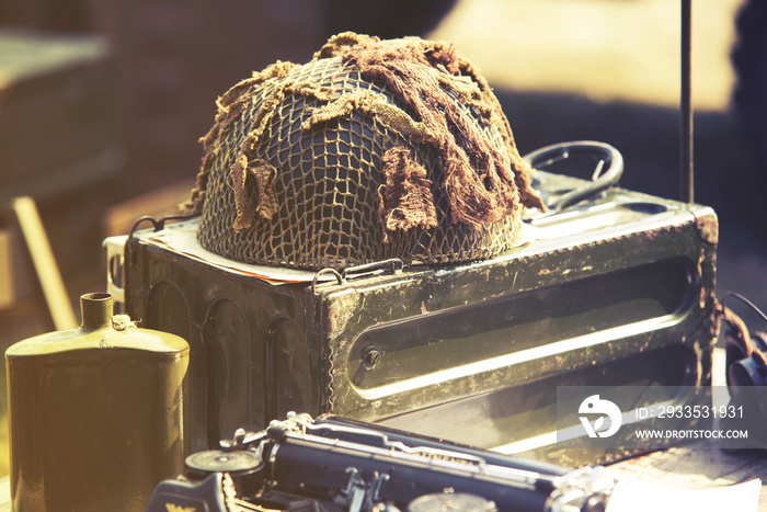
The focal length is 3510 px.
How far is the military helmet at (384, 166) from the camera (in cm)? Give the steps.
Opposite edges: (182, 208), (539, 195)
Actual size ≈ 28.3 cm
Apparent size = sqrt((539 - 182)^2 + (208 - 195)^2) = 357 px
Depth = focal length * actual size / apparent size = 3510 * 28.3 / 357 = 278.2 cm
